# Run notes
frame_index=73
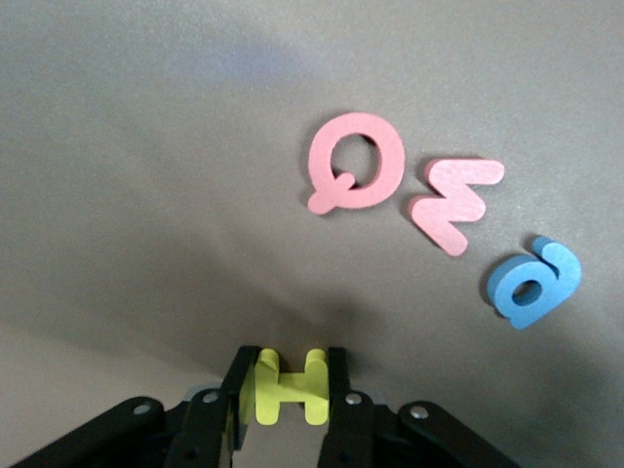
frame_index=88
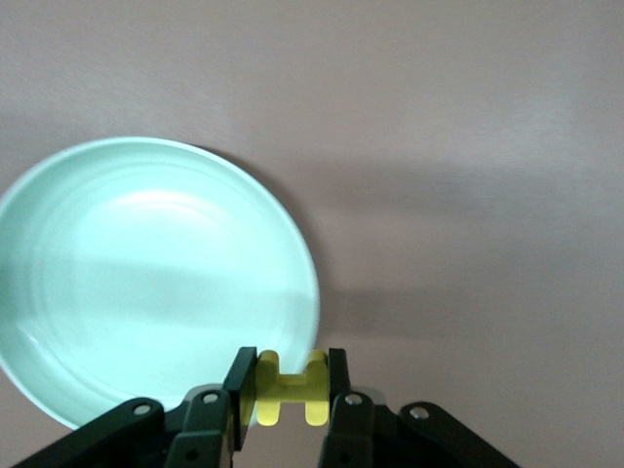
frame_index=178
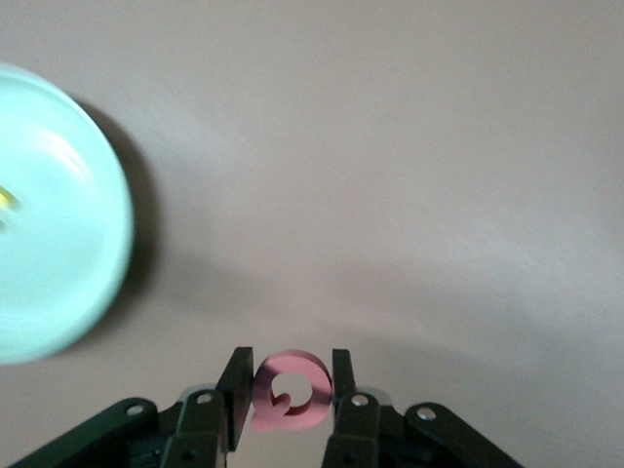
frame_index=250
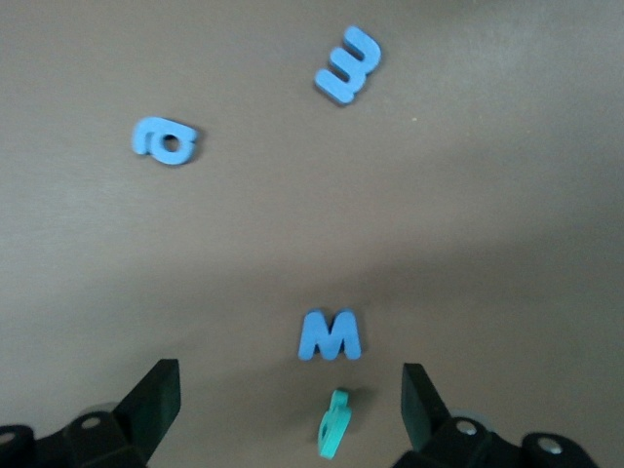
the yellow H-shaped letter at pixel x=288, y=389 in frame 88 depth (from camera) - 14.9 cm
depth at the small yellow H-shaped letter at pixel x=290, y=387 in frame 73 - 14.9 cm
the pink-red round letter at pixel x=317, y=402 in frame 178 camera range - 15.1 cm
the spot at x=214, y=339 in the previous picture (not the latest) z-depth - 27.7 cm
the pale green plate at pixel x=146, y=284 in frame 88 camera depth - 24.3 cm
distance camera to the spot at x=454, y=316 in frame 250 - 23.8 cm
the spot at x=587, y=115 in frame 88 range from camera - 24.4 cm
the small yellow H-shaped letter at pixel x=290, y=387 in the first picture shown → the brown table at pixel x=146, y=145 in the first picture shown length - 10.5 cm
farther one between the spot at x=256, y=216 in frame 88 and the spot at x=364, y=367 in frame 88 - The spot at x=364, y=367 in frame 88
